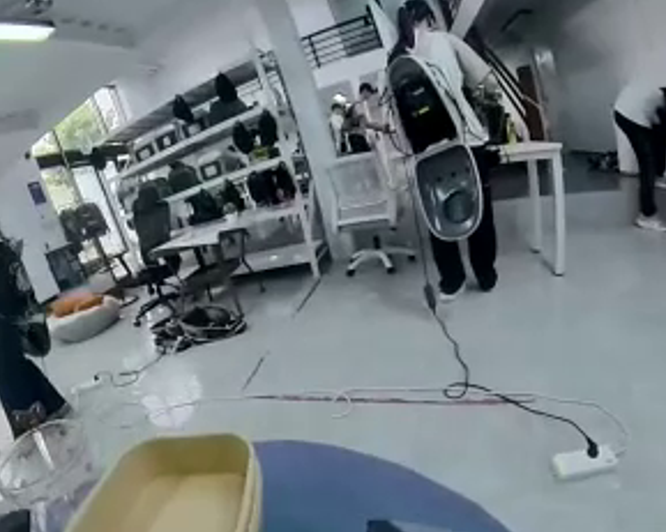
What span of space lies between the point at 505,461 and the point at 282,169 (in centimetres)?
242.6

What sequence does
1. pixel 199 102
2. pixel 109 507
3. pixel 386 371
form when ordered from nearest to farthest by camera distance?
1. pixel 109 507
2. pixel 386 371
3. pixel 199 102

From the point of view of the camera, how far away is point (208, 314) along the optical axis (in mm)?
2384

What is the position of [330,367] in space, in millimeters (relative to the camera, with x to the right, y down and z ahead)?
(4, 463, 1626)

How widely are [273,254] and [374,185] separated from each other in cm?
125.5

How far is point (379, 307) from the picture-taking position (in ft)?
7.15

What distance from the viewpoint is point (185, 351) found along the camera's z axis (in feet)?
6.74

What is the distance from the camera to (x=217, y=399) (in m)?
1.48

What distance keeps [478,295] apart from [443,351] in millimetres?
628

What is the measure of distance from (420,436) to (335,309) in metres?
1.22

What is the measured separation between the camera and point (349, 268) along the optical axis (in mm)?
2828

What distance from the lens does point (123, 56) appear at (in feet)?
10.61

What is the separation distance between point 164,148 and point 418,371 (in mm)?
2885

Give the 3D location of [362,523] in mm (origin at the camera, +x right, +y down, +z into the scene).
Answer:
(33, 169, 205)

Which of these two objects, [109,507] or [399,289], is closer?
[109,507]

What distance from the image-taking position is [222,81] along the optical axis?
8.646 feet

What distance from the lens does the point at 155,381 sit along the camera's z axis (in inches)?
68.22

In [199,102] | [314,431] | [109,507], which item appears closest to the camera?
[109,507]

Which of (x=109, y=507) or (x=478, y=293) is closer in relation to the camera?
(x=109, y=507)

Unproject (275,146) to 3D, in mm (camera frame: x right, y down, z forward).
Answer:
(-431, -1002, 2958)

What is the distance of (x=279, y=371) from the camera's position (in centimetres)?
165.0

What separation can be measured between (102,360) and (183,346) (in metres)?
0.76
